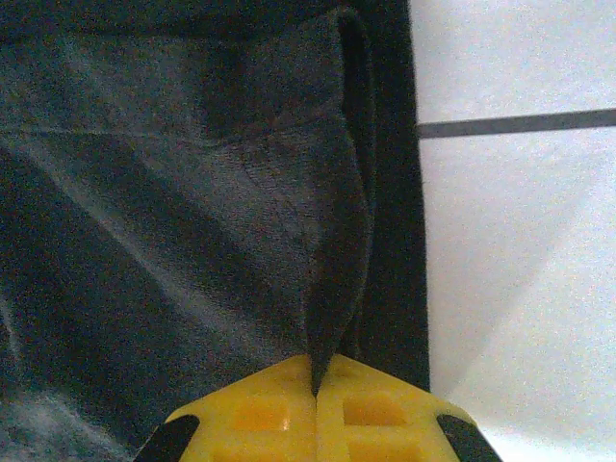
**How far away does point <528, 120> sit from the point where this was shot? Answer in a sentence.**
The camera is separated from point <528, 120> by 4 in.

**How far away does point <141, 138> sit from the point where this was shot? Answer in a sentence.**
In camera coordinates, point <141, 138> has a depth of 5 in.

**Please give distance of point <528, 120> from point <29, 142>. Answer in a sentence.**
The segment joining point <528, 120> and point <29, 142> has a length of 6 in.

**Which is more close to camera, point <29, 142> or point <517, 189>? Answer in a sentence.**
Measured from the camera, the closer of point <29, 142> and point <517, 189> is point <517, 189>.

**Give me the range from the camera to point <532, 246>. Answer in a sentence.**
The camera depth at point <532, 246> is 4 in.

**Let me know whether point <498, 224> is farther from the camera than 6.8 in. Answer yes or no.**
No.

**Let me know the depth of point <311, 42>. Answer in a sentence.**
The depth of point <311, 42> is 4 in.

